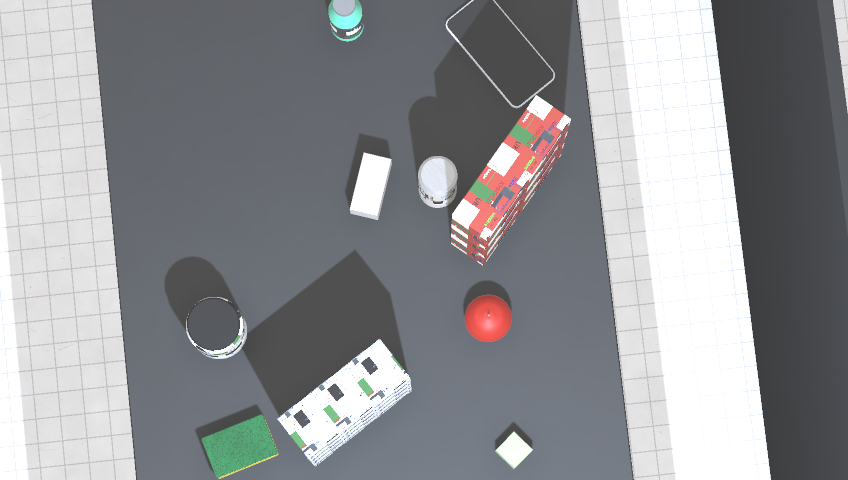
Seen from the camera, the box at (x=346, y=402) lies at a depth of 348 centimetres.
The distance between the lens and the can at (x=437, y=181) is 361 centimetres.
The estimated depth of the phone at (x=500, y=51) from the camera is 377 centimetres.
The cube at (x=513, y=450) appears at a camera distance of 366 centimetres.
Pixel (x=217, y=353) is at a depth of 363 centimetres.
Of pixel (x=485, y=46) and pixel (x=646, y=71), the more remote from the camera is pixel (x=646, y=71).
